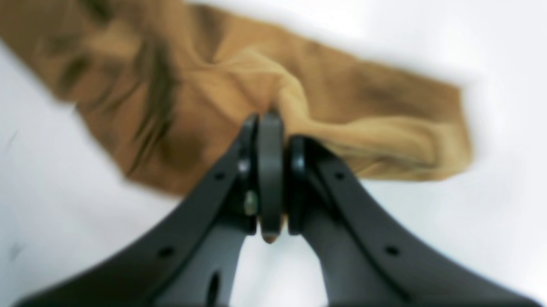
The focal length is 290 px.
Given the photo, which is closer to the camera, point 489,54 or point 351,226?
point 351,226

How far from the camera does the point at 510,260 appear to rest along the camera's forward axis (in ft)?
0.65

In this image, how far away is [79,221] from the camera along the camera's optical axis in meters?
0.29

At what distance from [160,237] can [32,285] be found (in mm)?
318

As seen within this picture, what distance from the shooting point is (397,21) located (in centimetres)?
24.0

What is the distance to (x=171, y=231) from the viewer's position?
6.5cm

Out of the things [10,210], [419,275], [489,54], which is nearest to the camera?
[419,275]

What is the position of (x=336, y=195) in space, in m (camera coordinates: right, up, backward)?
(0.017, -0.011, -0.077)

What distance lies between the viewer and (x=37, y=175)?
1.043 ft

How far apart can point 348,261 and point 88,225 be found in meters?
0.29

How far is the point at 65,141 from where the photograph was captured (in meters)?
0.32

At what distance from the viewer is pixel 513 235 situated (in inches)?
7.83

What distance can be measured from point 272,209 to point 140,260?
46mm

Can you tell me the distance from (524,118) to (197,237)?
250 millimetres

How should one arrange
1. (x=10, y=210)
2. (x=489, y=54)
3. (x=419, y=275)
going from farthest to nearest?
(x=10, y=210)
(x=489, y=54)
(x=419, y=275)

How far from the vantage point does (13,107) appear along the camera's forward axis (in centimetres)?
36.3

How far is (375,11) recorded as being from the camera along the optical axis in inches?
9.72

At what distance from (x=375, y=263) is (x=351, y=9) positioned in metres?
0.25

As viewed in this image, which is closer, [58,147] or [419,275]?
[419,275]

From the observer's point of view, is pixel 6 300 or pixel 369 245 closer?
pixel 369 245

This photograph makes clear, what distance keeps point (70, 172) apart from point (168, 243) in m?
0.31

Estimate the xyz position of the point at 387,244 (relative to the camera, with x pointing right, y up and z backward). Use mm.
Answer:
(24, -19, -60)

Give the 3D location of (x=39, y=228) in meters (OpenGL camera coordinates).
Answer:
(-0.238, -0.076, -0.297)
